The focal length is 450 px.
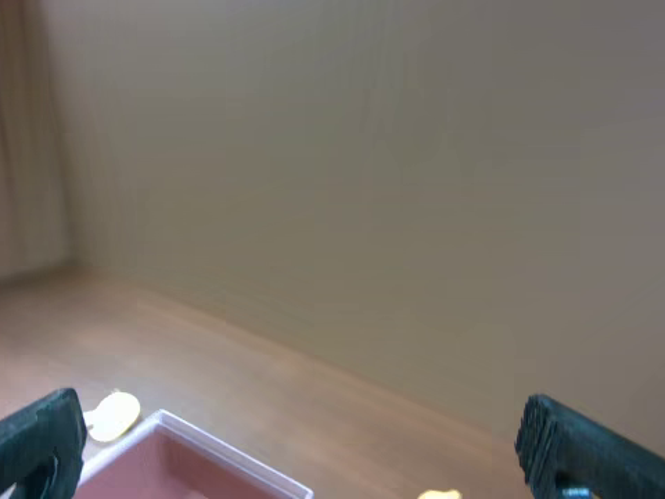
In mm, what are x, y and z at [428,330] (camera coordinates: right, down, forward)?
(129, 110, 614)

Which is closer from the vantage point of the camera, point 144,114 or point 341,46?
point 341,46

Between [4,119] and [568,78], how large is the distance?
0.969m

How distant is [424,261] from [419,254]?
1.1cm

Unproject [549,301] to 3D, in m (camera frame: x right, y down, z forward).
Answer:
(0.247, 0.059, 0.523)

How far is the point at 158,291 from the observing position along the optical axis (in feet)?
2.975

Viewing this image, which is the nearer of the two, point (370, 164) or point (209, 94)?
point (370, 164)

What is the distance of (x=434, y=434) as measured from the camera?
0.600 m

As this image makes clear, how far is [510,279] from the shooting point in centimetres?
53.9

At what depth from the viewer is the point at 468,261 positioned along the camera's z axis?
0.558 metres

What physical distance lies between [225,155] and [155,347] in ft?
1.099

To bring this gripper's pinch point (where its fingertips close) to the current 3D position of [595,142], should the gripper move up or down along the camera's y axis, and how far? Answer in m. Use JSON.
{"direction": "up", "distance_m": 0.141}

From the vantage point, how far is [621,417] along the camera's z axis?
521 mm

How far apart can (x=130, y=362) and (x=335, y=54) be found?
1.781ft

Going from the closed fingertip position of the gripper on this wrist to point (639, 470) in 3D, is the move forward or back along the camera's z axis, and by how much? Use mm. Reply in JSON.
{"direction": "back", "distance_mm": 28}

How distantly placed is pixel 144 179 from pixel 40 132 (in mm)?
296

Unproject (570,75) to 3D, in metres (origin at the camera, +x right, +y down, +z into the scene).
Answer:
(0.232, -0.170, 0.448)

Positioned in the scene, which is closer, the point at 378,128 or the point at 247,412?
the point at 378,128

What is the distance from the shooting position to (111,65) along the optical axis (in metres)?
0.778

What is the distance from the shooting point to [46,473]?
0.256ft

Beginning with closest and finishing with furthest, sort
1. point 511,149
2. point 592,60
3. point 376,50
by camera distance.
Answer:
point 592,60 < point 511,149 < point 376,50

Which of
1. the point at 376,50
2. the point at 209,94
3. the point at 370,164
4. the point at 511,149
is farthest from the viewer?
the point at 209,94

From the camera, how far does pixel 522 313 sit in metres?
0.543

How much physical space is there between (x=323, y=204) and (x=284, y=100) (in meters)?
0.154

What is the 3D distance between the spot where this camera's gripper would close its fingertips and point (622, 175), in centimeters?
47.1

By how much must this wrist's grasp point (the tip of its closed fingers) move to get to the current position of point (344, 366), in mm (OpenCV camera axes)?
(23, 149, 614)

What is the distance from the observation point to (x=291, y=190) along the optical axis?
26.00 inches
